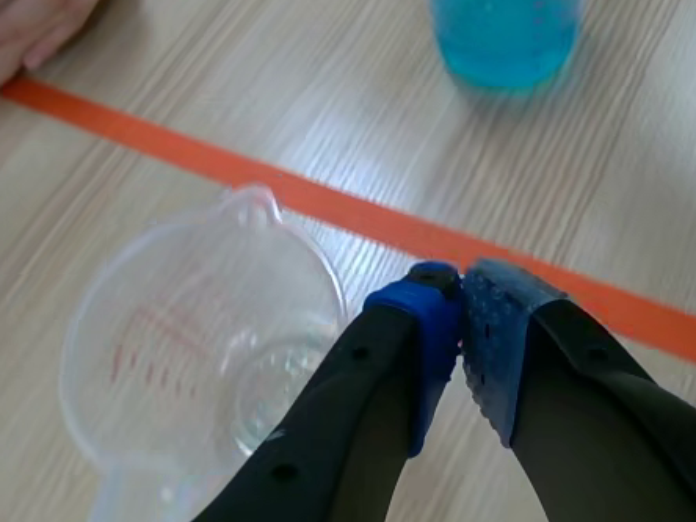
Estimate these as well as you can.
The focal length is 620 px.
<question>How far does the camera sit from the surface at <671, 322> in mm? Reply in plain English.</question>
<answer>It's about 244 mm away.</answer>
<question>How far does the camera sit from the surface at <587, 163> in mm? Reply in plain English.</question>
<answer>It's about 288 mm away.</answer>
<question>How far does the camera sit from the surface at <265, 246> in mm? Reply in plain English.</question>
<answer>It's about 224 mm away.</answer>
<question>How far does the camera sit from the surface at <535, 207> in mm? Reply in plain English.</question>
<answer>It's about 284 mm away.</answer>
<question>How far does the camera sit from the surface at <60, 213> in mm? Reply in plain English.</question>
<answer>It's about 359 mm away.</answer>
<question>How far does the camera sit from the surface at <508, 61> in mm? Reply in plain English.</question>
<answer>It's about 296 mm away.</answer>
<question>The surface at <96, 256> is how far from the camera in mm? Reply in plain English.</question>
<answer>The camera is 338 mm from the surface at <96, 256>.</answer>
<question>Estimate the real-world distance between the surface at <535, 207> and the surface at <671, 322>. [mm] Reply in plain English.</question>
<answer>About 80 mm apart.</answer>
